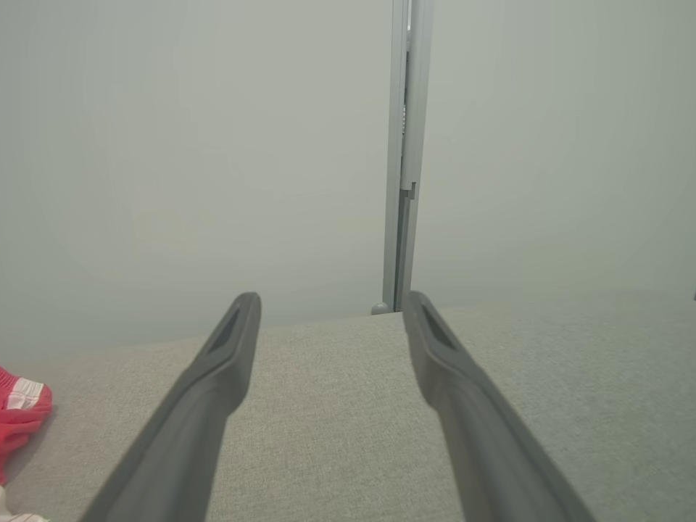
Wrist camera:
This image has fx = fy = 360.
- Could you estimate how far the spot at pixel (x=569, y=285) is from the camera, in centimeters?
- approximately 90.0cm
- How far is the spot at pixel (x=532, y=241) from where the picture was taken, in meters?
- approximately 0.832m
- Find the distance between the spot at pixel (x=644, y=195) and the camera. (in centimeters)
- approximately 86.1cm
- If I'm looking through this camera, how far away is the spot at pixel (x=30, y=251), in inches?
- approximately 22.2in
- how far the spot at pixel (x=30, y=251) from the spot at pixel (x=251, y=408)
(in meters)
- approximately 0.543m
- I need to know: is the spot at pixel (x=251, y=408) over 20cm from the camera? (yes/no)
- yes
